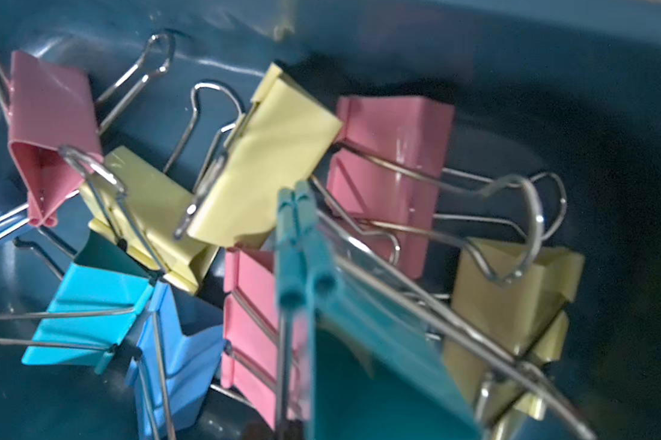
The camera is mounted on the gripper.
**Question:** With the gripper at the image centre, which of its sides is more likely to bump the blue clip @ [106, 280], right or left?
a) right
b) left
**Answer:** b

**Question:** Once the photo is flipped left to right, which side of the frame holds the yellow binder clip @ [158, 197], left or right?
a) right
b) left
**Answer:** a

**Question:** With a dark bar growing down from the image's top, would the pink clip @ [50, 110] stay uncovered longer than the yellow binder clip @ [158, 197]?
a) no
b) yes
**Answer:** a

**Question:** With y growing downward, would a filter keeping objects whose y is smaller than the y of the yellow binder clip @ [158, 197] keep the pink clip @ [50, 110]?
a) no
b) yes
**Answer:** b

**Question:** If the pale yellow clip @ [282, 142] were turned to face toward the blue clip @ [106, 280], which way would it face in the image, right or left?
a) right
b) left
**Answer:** b

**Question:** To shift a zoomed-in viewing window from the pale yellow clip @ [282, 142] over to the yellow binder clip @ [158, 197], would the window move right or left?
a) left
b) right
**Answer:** a

